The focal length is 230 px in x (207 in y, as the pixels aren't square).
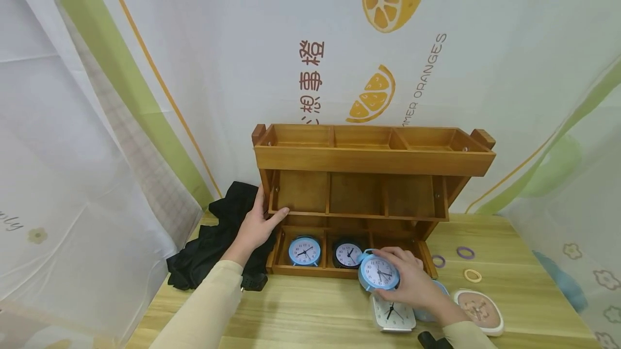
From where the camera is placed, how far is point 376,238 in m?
0.64

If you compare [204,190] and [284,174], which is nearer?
[284,174]

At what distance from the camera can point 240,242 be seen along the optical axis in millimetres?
455

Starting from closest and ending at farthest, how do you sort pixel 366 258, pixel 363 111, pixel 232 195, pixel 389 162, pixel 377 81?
pixel 389 162, pixel 377 81, pixel 363 111, pixel 366 258, pixel 232 195

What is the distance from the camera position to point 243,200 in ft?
2.11

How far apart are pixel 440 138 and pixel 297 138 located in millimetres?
302

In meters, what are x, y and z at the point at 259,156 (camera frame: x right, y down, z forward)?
(-0.092, -0.036, 0.400)

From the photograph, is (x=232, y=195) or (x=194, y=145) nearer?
(x=194, y=145)

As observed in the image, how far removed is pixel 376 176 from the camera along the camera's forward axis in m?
0.56

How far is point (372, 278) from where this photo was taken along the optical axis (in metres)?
0.51

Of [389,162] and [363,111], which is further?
[363,111]

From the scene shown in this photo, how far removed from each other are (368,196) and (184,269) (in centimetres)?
49.7

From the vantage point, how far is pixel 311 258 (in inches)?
23.68

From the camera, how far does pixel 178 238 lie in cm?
63.7

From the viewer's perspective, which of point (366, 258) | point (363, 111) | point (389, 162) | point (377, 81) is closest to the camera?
point (389, 162)

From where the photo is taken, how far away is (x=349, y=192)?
55.6cm

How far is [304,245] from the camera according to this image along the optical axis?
633 mm

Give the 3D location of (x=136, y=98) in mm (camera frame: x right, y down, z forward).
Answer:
(-322, -157, 417)

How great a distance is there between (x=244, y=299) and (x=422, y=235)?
19.45 inches

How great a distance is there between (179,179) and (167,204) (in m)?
0.08

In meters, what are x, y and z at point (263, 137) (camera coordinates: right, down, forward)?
(-0.090, -0.078, 0.419)

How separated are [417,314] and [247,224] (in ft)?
1.39

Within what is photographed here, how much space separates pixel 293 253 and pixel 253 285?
19.4 centimetres
